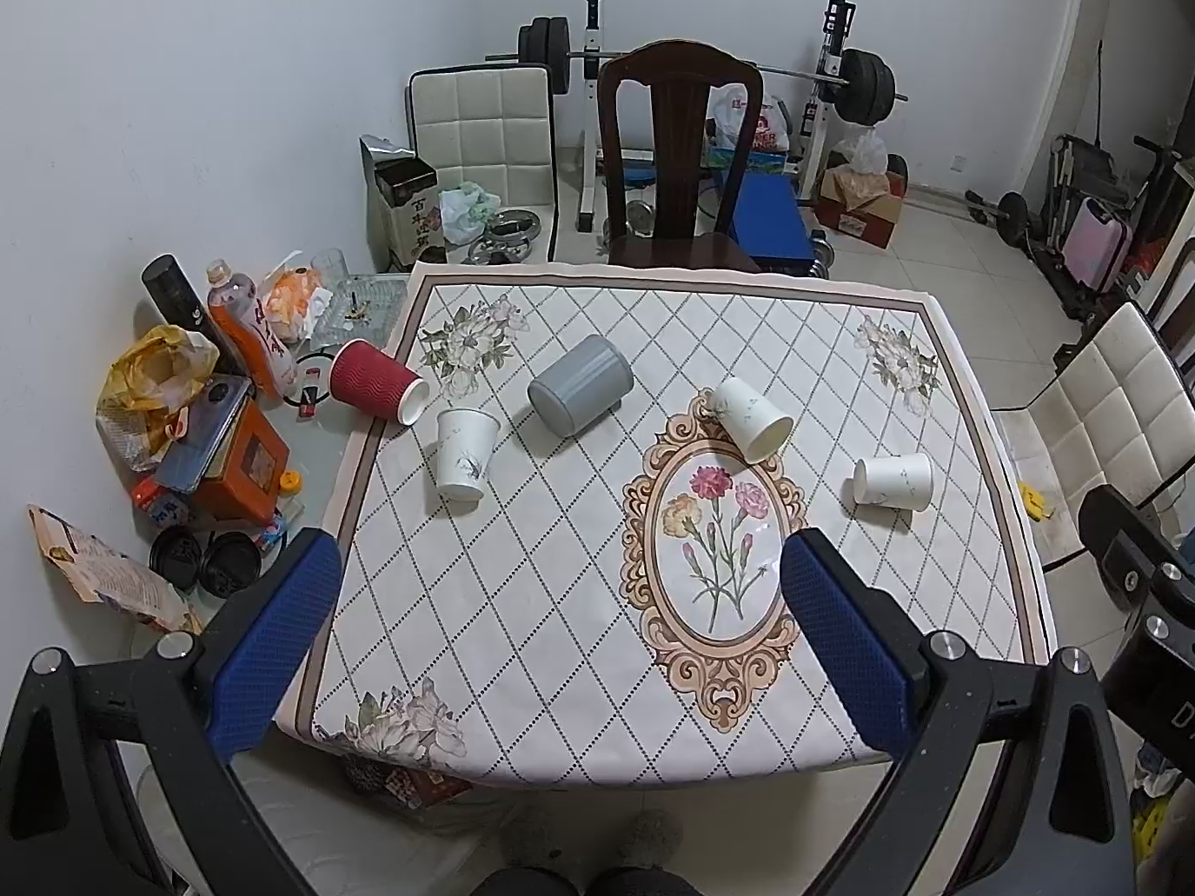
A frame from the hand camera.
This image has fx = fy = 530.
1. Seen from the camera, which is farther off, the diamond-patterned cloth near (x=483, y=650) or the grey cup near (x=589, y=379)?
the grey cup
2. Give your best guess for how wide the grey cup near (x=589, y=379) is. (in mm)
78 mm
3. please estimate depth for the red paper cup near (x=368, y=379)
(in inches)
24.0 in
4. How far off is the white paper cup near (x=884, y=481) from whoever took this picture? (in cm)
50.9 cm
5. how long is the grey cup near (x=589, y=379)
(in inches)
4.6 in
